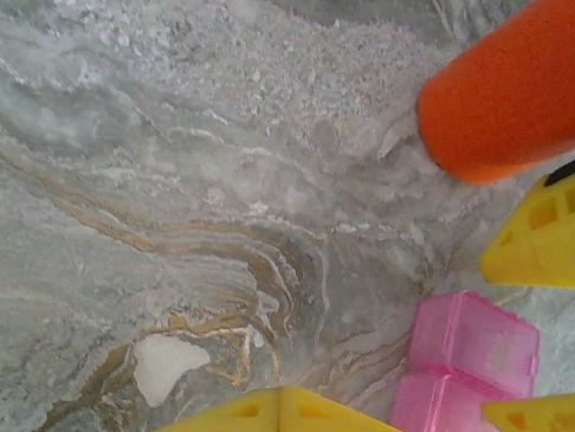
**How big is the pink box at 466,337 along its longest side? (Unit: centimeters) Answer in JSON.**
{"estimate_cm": 4.4}

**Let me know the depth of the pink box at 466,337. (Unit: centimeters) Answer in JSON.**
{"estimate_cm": 15.1}

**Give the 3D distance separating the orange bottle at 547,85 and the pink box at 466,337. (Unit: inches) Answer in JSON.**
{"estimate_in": 3.3}

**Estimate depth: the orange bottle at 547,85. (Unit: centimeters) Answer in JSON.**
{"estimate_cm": 14.3}

